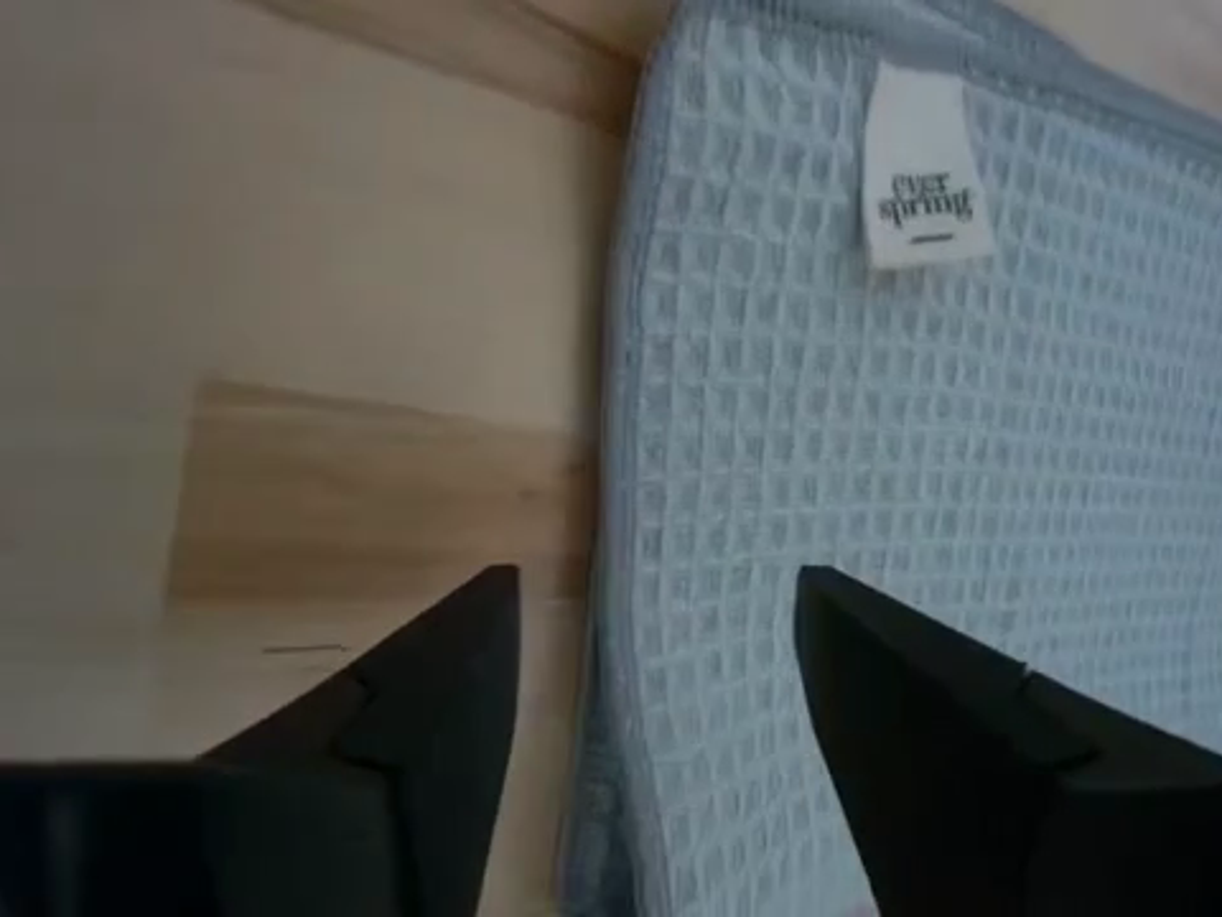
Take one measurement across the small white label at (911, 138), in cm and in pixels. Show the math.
Actual size ≈ 3.5 cm
Opposite edges: (900, 66), (932, 262)
Size in the image = sqrt((932 - 900)^2 + (262 - 66)^2) = 199 px
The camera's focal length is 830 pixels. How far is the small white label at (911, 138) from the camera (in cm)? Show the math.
Depth = focal length * actual size / size in the image = 830 * 3.5 / 199 = 14.6 cm
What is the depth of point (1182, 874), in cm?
4.6
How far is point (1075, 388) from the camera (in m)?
0.19
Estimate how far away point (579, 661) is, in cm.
14.1
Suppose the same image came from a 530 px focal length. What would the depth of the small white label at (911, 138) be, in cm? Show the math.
Depth = focal length * actual size / size in the image = 530 * 3.5 / 199 = 9.3 cm
